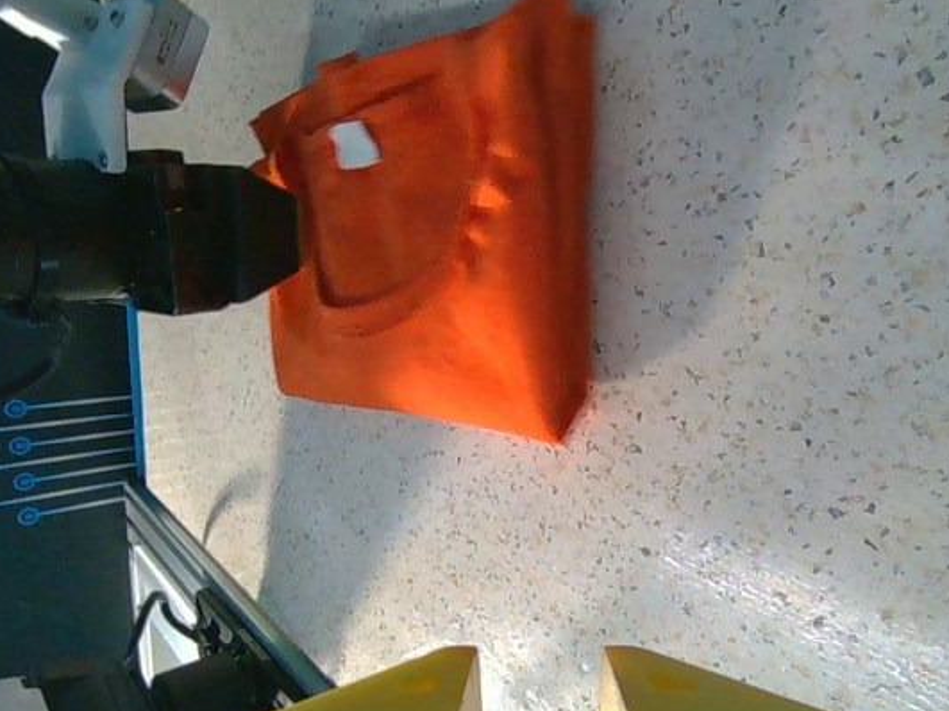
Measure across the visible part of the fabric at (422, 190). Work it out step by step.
Actual span ≈ 14.2 cm
Opposite edges: (422, 43), (422, 415)
Span in the image = 415 - 43 = 372 px
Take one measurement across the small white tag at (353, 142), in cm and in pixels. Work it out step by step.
Actual span ≈ 1.9 cm
Opposite edges: (348, 122), (361, 167)
Span in the image = √((361 - 348)² + (167 - 122)²) = 47 px
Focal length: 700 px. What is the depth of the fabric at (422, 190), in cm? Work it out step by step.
Distance = focal length · actual span / span in the image = 700 · 14.2 / 372 = 26.7 cm
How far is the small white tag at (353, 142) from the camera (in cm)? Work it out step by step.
Distance = focal length · actual span / span in the image = 700 · 1.9 / 47 = 28.3 cm
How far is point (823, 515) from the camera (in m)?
0.200
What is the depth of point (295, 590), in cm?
46.0
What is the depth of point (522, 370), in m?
0.242
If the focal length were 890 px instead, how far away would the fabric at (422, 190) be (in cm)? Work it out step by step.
Distance = focal length · actual span / span in the image = 890 · 14.2 / 372 = 34.0 cm
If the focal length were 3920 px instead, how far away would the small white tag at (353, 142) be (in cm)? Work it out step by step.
Distance = focal length · actual span / span in the image = 3920 · 1.9 / 47 = 158.5 cm
